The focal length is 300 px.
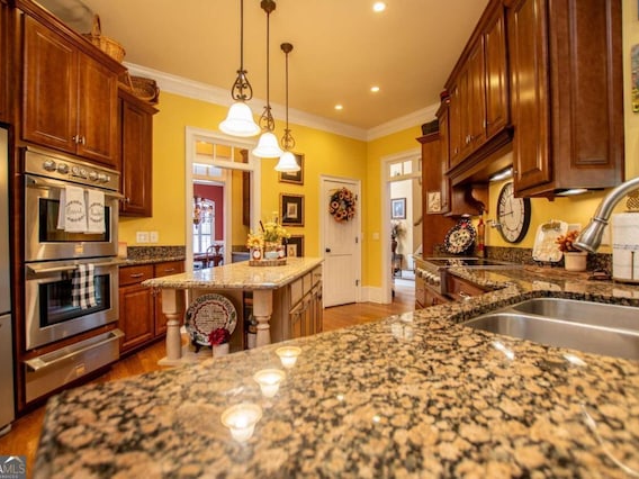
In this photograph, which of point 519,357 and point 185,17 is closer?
point 519,357

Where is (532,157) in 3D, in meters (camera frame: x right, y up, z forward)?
(1.16, 0.44, 1.62)

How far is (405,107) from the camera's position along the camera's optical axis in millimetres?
4237

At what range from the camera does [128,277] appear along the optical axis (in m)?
2.63

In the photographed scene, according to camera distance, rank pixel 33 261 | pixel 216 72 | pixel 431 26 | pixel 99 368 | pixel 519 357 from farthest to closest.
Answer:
pixel 216 72 > pixel 431 26 > pixel 99 368 > pixel 33 261 > pixel 519 357

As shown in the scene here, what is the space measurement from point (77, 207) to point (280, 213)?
2.50 m

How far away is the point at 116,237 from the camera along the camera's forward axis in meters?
2.38

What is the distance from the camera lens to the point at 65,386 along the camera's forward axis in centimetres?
201

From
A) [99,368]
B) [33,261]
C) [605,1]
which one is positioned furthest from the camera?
[99,368]

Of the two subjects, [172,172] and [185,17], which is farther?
[172,172]

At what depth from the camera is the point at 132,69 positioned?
3.15 metres

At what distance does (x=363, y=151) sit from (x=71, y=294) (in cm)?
446

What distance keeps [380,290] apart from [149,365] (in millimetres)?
3498

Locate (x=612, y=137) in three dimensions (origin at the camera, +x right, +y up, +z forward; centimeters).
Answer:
(144, 50, 148)

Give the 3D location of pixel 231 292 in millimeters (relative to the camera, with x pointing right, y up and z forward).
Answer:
(-566, -342, 1887)

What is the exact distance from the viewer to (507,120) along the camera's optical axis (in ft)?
5.95

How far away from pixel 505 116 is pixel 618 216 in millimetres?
832

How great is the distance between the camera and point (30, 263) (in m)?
1.75

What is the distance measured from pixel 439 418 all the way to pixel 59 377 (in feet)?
8.20

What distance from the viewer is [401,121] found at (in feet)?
15.2

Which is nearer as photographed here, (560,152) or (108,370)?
(560,152)

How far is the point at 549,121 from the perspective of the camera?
150 cm

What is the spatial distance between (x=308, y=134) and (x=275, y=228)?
2505 millimetres
